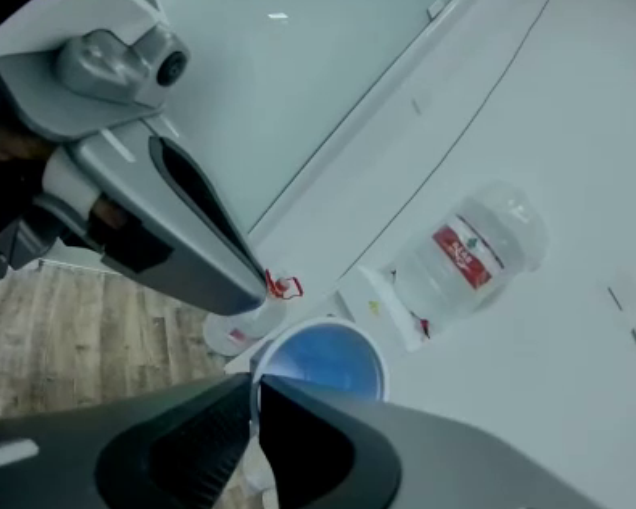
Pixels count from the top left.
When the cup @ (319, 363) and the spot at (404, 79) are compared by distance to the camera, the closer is the cup @ (319, 363).
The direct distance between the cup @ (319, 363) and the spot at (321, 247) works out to 41.0 in.
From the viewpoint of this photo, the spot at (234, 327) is 38.3 in away.
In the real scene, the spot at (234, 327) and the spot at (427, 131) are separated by 46.8 in, point to point.
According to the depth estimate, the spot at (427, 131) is 38.9 in from the camera.
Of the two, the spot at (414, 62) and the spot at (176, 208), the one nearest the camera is the spot at (176, 208).
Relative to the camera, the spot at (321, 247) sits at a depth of 46.5 in.
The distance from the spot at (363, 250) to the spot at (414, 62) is 31.2 in.
